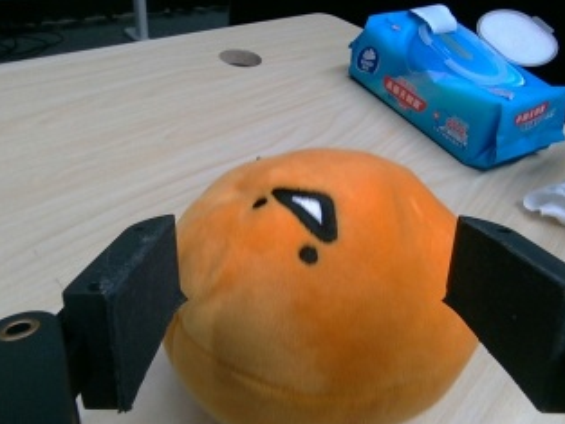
Input: Estimate the camera's range to pixel (188, 262). No need to be exact. Don't use digits.
Output: Eleven centimetres.
Input: Work out whether pixel (379, 154) or pixel (497, 331) is the more distant one.
Output: Pixel (379, 154).
Input: Need the farther of pixel (62, 267) and pixel (396, 240) from the camera.
Output: Pixel (62, 267).
Input: Work out how far pixel (156, 121) is from the camera's viewpoint. No need to be exact. Don't use digits.
Output: Thirty-four centimetres.
Input: Let me know the depth of pixel (535, 356). No need to be exact. Don't use digits.
Output: Seven centimetres.
Input: Now find how far pixel (497, 331) is from pixel (188, 262). No need to be exact. Don't use digits.
Output: Eight centimetres.
